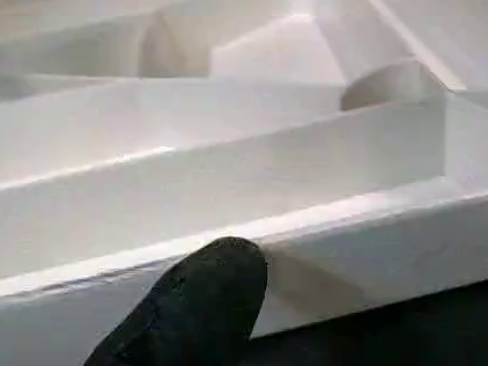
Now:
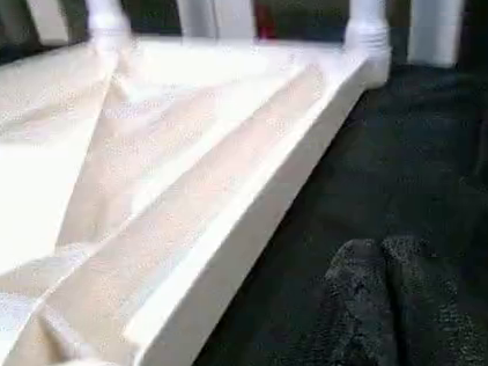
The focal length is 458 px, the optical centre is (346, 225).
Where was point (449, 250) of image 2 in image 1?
out of view
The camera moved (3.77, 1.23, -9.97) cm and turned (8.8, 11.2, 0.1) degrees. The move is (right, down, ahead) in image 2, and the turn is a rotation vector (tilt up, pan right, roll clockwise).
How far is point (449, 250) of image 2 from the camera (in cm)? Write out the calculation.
In image 1: out of view, so can't triangulate
Depth ≈ 26.7 cm
